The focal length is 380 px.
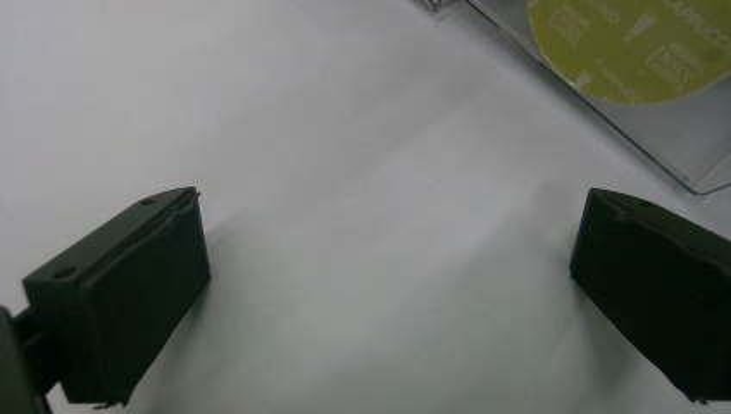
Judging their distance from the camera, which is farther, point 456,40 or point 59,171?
point 456,40

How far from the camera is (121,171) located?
0.354 feet

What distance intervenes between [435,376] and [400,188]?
49mm

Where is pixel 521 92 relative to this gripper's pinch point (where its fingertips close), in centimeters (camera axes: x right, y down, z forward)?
(4.0, -4.4, 0.6)

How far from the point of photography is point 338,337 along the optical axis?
91mm

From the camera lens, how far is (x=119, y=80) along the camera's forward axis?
12.0 cm

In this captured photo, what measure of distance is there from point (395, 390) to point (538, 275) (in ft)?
0.153

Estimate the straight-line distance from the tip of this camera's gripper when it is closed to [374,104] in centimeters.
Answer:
4.1

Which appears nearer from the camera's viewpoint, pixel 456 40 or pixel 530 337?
pixel 530 337

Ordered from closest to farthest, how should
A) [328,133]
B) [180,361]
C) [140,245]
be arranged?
1. [140,245]
2. [180,361]
3. [328,133]

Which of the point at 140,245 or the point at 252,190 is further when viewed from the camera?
the point at 252,190

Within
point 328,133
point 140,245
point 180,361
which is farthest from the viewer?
point 328,133

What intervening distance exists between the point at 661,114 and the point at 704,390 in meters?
0.091

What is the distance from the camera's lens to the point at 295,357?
0.089 m

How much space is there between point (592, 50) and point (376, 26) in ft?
0.223

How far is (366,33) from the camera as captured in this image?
0.423 ft

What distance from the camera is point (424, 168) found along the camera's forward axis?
0.357 feet

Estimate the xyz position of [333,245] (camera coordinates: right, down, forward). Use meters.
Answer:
(-0.009, 0.010, 0.100)

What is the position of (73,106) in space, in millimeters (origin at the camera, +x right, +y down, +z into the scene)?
(-92, -32, 116)

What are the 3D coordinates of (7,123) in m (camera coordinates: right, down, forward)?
(-0.109, -0.026, 0.114)

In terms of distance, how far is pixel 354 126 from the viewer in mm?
114

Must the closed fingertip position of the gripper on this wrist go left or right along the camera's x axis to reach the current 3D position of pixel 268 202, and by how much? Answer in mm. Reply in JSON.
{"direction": "left", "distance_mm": 37}

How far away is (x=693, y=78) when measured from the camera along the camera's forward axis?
0.084 meters

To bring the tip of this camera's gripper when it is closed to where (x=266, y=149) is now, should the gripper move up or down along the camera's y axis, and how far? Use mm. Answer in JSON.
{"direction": "up", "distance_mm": 25}

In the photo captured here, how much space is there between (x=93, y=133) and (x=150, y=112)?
0.057 ft

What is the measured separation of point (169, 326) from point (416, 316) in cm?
5.5

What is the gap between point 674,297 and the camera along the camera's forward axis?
0.062 meters
